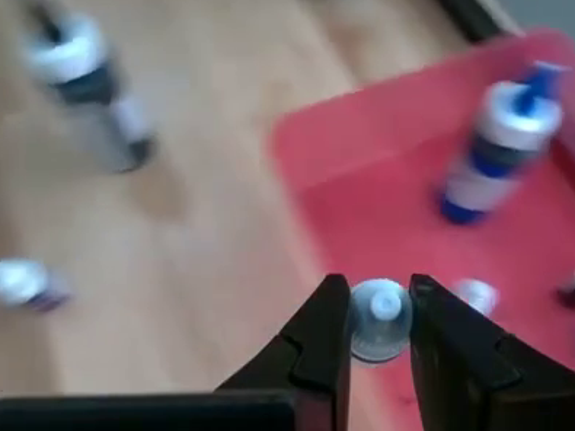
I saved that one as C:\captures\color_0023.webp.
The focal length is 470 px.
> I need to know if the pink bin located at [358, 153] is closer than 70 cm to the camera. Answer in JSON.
{"estimate": true}
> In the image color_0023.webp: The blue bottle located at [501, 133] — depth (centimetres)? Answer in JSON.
{"estimate_cm": 19.8}
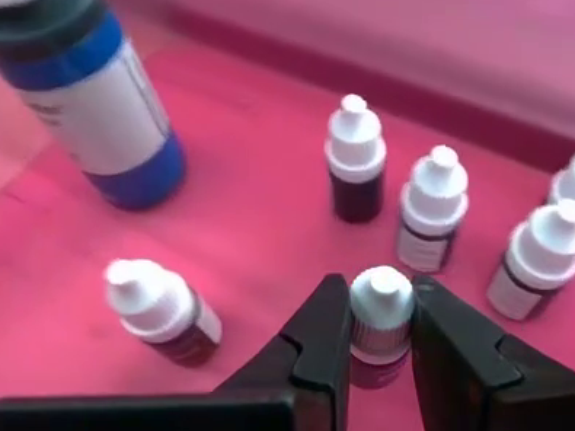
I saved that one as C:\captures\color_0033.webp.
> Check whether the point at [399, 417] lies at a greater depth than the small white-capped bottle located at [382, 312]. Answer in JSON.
{"estimate": true}
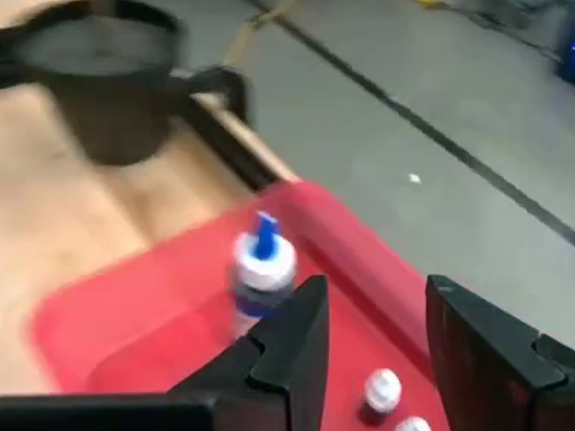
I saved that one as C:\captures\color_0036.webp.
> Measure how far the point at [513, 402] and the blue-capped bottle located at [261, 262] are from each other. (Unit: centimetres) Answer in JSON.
{"estimate_cm": 18.1}
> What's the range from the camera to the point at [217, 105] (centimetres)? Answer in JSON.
{"estimate_cm": 45.8}
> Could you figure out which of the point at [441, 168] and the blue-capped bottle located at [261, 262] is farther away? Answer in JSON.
{"estimate": "point at [441, 168]"}
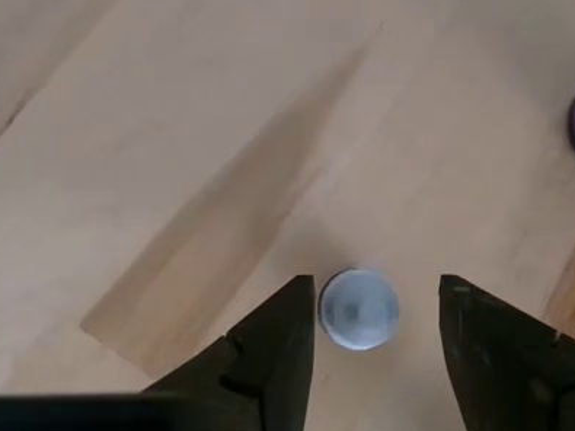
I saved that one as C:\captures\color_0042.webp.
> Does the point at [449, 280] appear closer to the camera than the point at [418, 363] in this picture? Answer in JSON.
{"estimate": true}
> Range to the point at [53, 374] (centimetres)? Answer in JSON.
{"estimate_cm": 13.5}
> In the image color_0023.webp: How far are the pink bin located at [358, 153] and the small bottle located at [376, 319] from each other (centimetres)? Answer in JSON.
{"estimate_cm": 20.9}
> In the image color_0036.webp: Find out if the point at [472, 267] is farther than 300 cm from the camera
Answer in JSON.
{"estimate": false}
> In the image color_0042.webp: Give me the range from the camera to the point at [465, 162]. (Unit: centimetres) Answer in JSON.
{"estimate_cm": 14.2}
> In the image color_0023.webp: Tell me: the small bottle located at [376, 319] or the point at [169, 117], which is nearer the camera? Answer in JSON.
{"estimate": "small bottle located at [376, 319]"}
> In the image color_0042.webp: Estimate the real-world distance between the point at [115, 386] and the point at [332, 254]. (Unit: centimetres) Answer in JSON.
{"estimate_cm": 7.0}
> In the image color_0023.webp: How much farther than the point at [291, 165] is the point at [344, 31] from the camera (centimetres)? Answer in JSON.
{"estimate_cm": 8.9}
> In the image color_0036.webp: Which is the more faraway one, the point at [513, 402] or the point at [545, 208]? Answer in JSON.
{"estimate": "point at [545, 208]"}
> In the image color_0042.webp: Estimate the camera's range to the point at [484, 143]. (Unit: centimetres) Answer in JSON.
{"estimate_cm": 14.3}
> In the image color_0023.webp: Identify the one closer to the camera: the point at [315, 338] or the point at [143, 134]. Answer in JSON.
{"estimate": "point at [315, 338]"}
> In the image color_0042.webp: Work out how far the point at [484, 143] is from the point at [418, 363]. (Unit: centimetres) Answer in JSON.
{"estimate_cm": 7.0}
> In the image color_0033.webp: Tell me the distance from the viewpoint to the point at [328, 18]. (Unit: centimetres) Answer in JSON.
{"estimate_cm": 17.8}
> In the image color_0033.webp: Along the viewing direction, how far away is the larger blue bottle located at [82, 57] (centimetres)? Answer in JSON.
{"estimate_cm": 12.8}
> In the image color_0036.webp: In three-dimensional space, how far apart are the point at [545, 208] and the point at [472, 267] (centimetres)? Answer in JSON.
{"estimate_cm": 44.8}
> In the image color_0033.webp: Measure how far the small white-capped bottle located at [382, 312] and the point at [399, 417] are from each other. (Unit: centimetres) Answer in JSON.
{"estimate_cm": 5.4}
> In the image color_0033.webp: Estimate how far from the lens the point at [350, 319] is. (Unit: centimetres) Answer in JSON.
{"estimate_cm": 8.2}
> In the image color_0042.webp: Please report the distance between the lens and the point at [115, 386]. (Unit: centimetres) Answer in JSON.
{"estimate_cm": 13.4}
